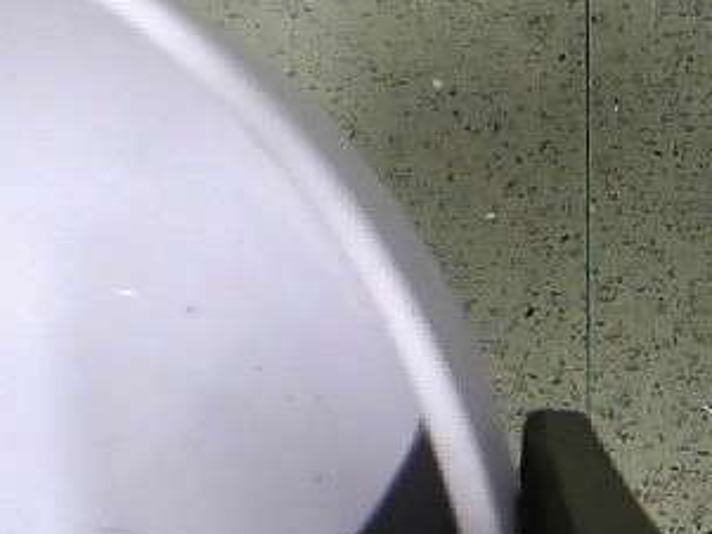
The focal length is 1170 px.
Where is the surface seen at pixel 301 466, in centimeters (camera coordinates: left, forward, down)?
(0.7, 15.2, 2.5)

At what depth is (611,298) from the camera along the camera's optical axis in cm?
37.5

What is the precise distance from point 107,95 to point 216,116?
0.015m

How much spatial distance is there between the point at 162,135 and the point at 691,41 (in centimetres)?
30.3

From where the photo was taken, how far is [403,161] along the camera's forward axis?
402 millimetres

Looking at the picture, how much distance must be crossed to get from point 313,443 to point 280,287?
20 mm

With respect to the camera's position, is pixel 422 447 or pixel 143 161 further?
pixel 143 161

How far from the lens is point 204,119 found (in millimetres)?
140

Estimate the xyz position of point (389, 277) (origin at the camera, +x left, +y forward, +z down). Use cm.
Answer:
(-0.3, 9.5, 0.1)

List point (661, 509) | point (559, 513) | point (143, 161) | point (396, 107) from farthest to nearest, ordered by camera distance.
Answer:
point (396, 107) > point (661, 509) > point (143, 161) > point (559, 513)

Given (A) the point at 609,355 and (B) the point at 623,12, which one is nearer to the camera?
(A) the point at 609,355

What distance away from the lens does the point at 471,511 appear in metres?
0.095

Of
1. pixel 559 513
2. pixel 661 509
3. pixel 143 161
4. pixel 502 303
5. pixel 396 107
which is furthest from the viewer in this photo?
pixel 396 107

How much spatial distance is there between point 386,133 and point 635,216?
0.091 m

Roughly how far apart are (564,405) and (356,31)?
0.155 m

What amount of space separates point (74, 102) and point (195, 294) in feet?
0.093

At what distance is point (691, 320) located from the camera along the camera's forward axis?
1.211 feet

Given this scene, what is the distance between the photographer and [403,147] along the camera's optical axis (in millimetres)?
404

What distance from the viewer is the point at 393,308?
0.095 m

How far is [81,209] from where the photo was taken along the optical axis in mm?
158

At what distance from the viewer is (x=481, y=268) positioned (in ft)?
1.261

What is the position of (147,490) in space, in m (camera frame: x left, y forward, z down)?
(0.028, 0.166, 0.030)

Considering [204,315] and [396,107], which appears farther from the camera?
[396,107]
